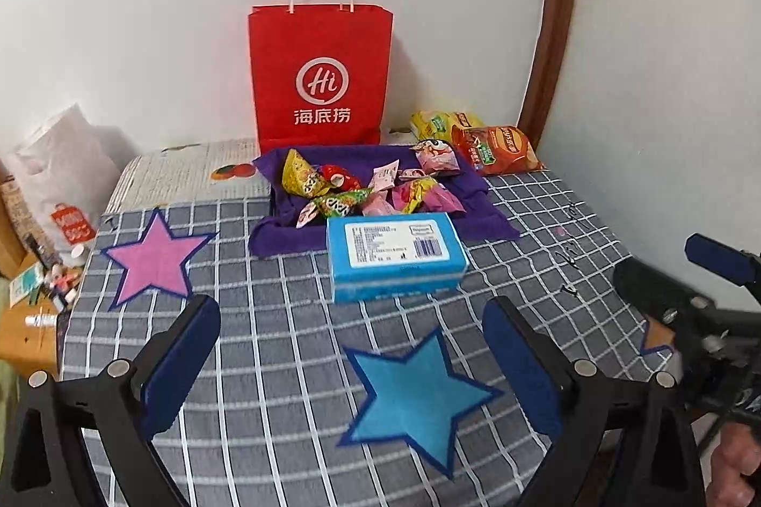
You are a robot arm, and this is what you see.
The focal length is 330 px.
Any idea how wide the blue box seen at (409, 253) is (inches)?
That'd be about 3.7 inches.
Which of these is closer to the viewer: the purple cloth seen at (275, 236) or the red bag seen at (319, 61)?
the purple cloth
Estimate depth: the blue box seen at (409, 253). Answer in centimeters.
Somewhere near 36.0 centimeters.
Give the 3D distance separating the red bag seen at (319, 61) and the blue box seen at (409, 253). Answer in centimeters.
They're about 32.2 centimeters apart.
